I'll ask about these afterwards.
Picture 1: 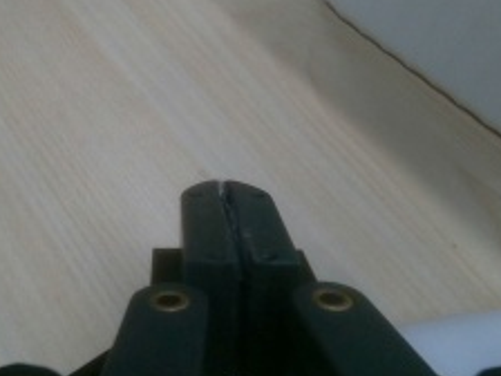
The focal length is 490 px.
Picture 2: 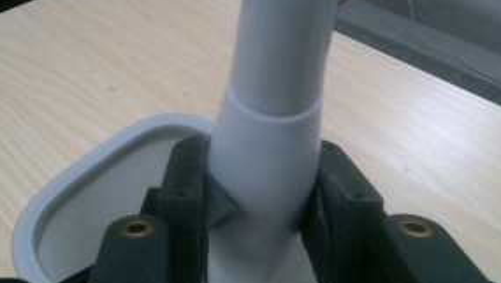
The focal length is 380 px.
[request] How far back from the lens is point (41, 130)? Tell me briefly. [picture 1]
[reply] 155 mm.
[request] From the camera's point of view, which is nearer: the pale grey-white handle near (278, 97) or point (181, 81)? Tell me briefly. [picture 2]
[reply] The pale grey-white handle near (278, 97), by the look of it.
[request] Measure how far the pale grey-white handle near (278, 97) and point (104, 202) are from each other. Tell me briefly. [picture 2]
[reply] 83 mm
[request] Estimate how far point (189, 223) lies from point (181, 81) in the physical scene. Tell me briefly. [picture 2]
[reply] I'd say 260 mm.
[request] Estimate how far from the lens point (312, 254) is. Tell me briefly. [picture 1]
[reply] Roughly 148 mm.
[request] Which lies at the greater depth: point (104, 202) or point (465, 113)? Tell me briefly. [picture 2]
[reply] Point (465, 113), I'd say.
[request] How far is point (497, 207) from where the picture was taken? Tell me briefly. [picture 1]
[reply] Estimated at 165 mm.
